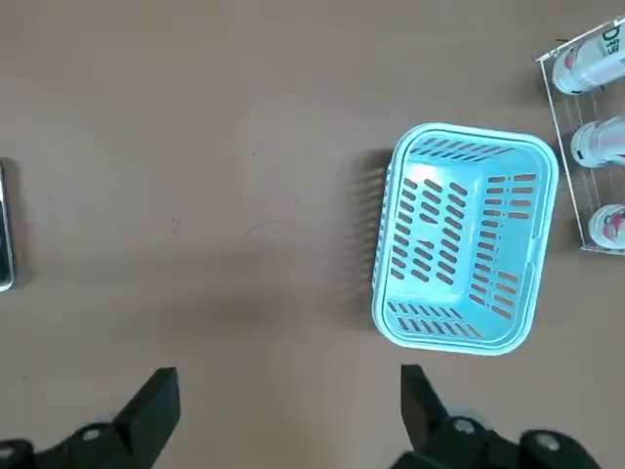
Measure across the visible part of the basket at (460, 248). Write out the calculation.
Real size ≈ 27.6 cm
Opposite edges: (442, 351), (479, 129)
Size in the image = √((479 - 442)² + (351 - 129)²) = 225 px
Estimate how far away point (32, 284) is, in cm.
59.6
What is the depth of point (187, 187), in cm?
58.8
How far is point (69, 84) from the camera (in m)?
0.57
